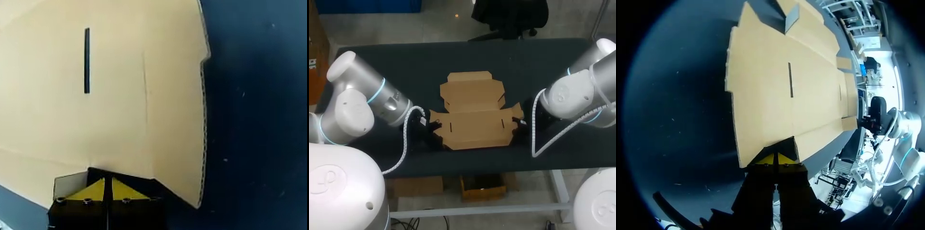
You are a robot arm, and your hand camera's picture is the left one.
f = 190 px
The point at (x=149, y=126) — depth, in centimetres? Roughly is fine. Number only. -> 10
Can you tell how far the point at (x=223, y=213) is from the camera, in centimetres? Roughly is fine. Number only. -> 9
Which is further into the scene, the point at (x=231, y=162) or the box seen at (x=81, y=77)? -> box seen at (x=81, y=77)
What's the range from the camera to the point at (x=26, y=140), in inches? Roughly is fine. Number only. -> 5
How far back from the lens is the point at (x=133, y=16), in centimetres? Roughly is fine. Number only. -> 10
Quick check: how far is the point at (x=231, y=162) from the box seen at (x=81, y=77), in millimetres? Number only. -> 102
